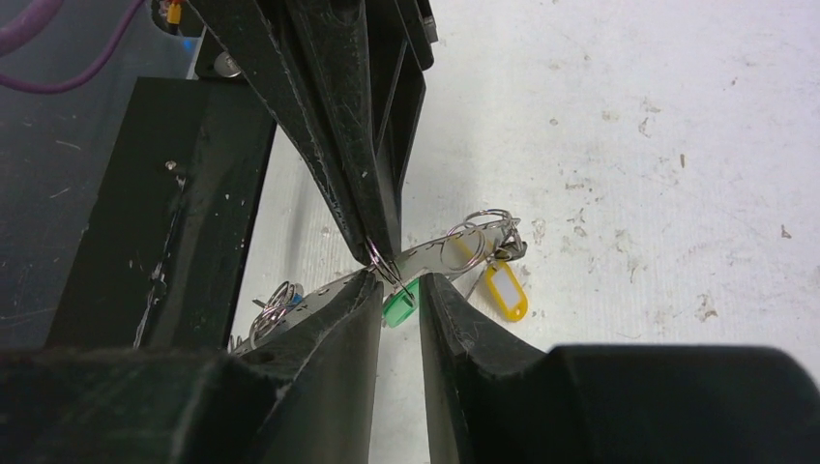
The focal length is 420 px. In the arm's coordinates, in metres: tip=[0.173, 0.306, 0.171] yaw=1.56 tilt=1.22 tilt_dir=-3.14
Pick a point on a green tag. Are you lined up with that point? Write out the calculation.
Green tag: at (399, 306)
Where the gripper would land if lowered vertically: (398, 285)
Offset right in the picture ≈ 0.000 m
Offset up in the picture ≈ -0.006 m
Picture right, in the arm's axes = (cos(yaw), sin(yaw)) = (cos(1.56), sin(1.56)) = (0.011, 1.000)
Picture up, in the arm's axes = (-sin(yaw), cos(yaw)) = (-1.000, 0.011)
Move = offset right × picture right + offset up × picture up = 0.000 × (0.011, 1.000) + (-0.006) × (-1.000, 0.011) = (0.006, 0.000) m
Goal = tip + move = (0.173, 0.306) + (0.006, 0.000) = (0.179, 0.306) m
Distance to move = √(0.006² + 0.000²) = 0.006 m
Lined up (within 0.02 m)? 0.006 < 0.02, so yes
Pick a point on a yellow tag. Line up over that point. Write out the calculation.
Yellow tag: at (499, 277)
Where the gripper would land if lowered vertically: (398, 285)
Offset right in the picture ≈ 0.068 m
Offset up in the picture ≈ 0.041 m
Picture right, in the arm's axes = (cos(yaw), sin(yaw)) = (cos(1.56), sin(1.56)) = (0.011, 1.000)
Picture up, in the arm's axes = (-sin(yaw), cos(yaw)) = (-1.000, 0.011)
Move = offset right × picture right + offset up × picture up = 0.068 × (0.011, 1.000) + 0.041 × (-1.000, 0.011) = (-0.040, 0.068) m
Goal = tip + move = (0.173, 0.306) + (-0.040, 0.068) = (0.133, 0.374) m
Distance to move = √((-0.040)² + 0.068²) = 0.079 m
Lined up to begin with (within 0.02 m)? 0.079 ≥ 0.02, so no
